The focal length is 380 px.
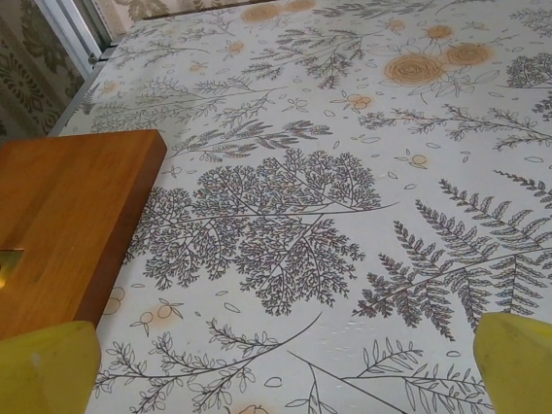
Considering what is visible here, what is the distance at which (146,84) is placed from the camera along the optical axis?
326 millimetres

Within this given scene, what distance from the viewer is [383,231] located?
19.0cm

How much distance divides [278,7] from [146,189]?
0.829 feet

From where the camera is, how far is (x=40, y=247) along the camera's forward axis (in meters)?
0.20

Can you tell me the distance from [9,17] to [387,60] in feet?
1.17

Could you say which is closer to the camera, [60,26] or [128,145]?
[128,145]

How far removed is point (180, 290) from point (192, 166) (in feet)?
0.29

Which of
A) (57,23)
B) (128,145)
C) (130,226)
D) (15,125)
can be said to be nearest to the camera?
(130,226)

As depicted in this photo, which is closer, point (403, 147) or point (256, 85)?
point (403, 147)

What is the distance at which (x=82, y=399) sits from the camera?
0.293 ft

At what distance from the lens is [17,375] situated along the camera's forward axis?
0.227 ft

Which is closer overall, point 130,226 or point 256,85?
point 130,226

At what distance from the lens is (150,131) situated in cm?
25.0

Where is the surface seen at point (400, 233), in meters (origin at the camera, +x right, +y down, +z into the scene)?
(0.062, 0.013, 0.187)

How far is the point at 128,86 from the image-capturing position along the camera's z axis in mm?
330

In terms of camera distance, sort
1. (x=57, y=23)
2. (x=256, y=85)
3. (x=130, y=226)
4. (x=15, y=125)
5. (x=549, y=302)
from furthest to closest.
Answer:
(x=57, y=23) → (x=15, y=125) → (x=256, y=85) → (x=130, y=226) → (x=549, y=302)

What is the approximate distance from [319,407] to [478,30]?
0.29 m

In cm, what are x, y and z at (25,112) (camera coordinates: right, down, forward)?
(-24.6, -9.3, 36.8)

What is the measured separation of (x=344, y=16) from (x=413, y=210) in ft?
0.75

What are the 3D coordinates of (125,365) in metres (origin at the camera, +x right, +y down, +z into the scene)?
(-0.067, 0.071, 0.170)

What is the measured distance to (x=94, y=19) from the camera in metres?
0.42

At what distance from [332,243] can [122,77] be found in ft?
0.87

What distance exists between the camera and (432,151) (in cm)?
21.8
